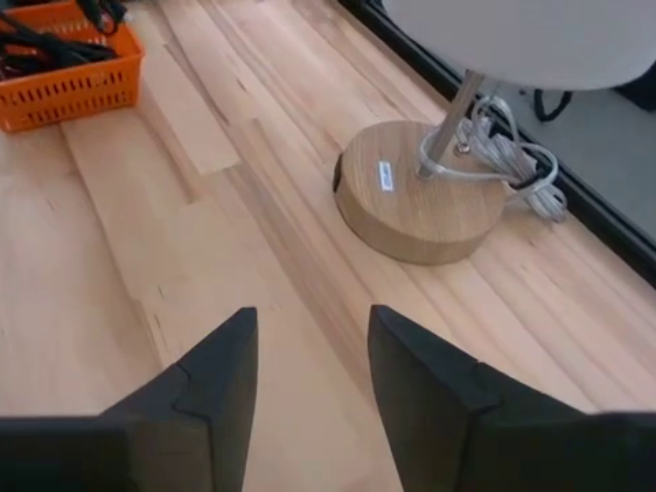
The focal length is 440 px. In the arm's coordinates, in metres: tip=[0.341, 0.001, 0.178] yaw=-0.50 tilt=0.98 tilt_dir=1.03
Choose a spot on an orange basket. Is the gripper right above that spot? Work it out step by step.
Orange basket: at (40, 100)
Going straight down, the gripper lands at: (271, 463)
Gap right in the image ≈ -0.207 m
Gap up in the image ≈ 0.278 m
Image right, in the arm's axes = (cos(yaw), sin(yaw)) = (cos(-0.50), sin(-0.50)) = (0.878, -0.479)
Image up, in the arm's axes = (-sin(yaw), cos(yaw)) = (0.479, 0.878)
Move = gap right × image right + gap up × image up = -0.207 × (0.878, -0.479) + 0.278 × (0.479, 0.878) = (-0.049, 0.343) m
Target = tip + move = (0.341, 0.001) + (-0.049, 0.343) = (0.292, 0.344) m
Length of the move = √((-0.049)² + 0.343²) = 0.346 m
Lined up (within 0.02 m)? 0.346 ≥ 0.02, so no
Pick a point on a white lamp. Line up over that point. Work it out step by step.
White lamp: at (422, 192)
Going straight down, the gripper lands at: (271, 463)
Gap right in the image ≈ 0.121 m
Gap up in the image ≈ 0.200 m
Image right, in the arm's axes = (cos(yaw), sin(yaw)) = (cos(-0.50), sin(-0.50)) = (0.878, -0.479)
Image up, in the arm's axes = (-sin(yaw), cos(yaw)) = (0.479, 0.878)
Move = gap right × image right + gap up × image up = 0.121 × (0.878, -0.479) + 0.200 × (0.479, 0.878) = (0.202, 0.118) m
Target = tip + move = (0.341, 0.001) + (0.202, 0.118) = (0.543, 0.119) m
Length of the move = √(0.202² + 0.118²) = 0.234 m
Lined up to begin with (within 0.02 m)? 0.234 ≥ 0.02, so no
